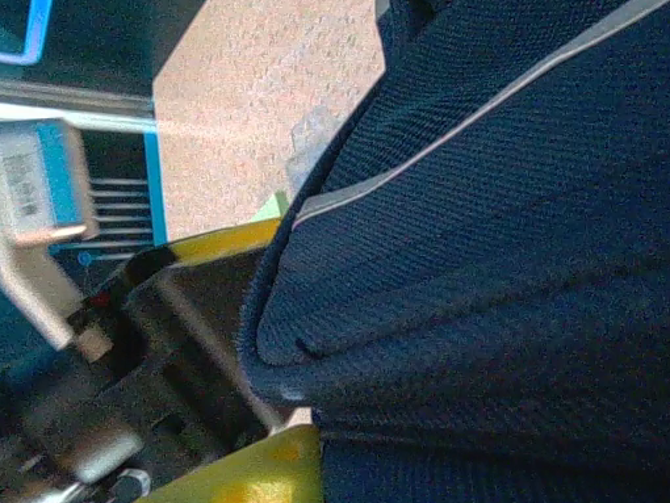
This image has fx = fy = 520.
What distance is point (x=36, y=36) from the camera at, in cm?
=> Around 56.5 centimetres.
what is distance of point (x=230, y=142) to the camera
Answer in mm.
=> Around 508 millimetres.
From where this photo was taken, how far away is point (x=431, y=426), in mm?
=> Around 75 millimetres.
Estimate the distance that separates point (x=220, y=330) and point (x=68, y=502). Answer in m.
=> Around 0.094 metres.
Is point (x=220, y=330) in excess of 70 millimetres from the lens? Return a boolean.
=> True
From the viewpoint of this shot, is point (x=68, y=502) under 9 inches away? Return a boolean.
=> True
